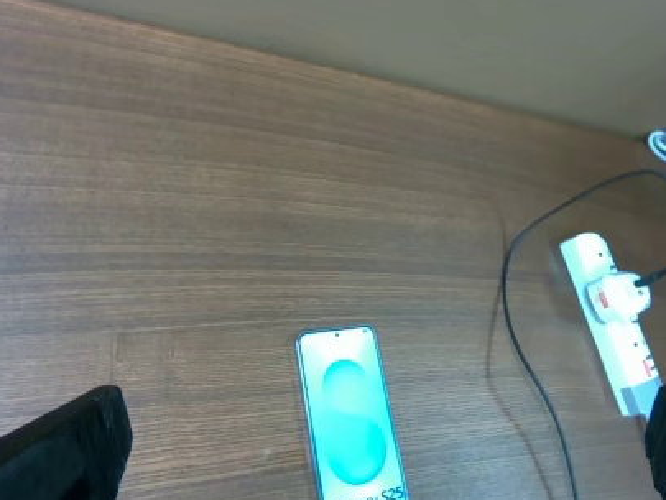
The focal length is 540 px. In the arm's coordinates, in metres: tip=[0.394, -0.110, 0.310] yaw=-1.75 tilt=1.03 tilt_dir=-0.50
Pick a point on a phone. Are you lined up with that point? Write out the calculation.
Phone: pixel (360, 476)
Where the gripper would land if lowered straight down: (160, 480)
Offset right in the image ≈ 0.144 m
Offset up in the image ≈ 0.008 m
Image right, in the arm's axes = (cos(yaw), sin(yaw)) = (cos(-1.75), sin(-1.75)) = (-0.178, -0.984)
Image up, in the arm's axes = (-sin(yaw), cos(yaw)) = (0.984, -0.178)
Move = offset right · image right + offset up · image up = 0.144 · (-0.178, -0.984) + 0.008 · (0.984, -0.178) = (-0.018, -0.143) m
New position = tip + move = (0.394, -0.110) + (-0.018, -0.143) = (0.376, -0.253) m
Distance to move = √((-0.018)² + (-0.143)²) = 0.144 m
Lined up (within 0.02 m)? 0.144 ≥ 0.02, so no
